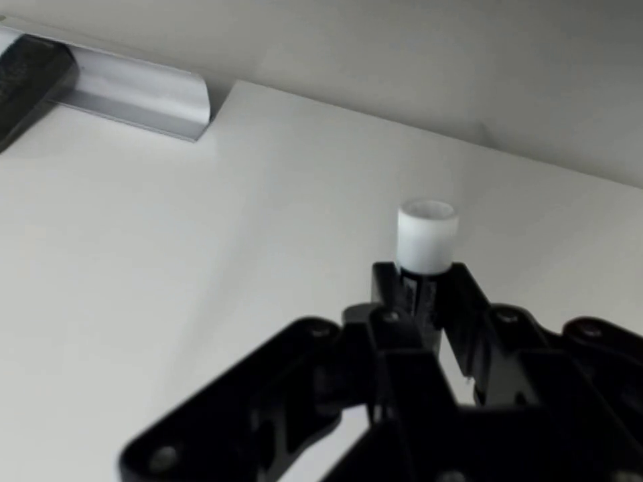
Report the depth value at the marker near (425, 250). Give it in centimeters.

15.2 cm.

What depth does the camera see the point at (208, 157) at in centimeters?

45.5 cm.

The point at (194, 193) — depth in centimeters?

42.6 cm.

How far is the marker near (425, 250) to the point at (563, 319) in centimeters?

25.9 cm.

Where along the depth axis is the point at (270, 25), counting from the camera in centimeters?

50.3 cm.

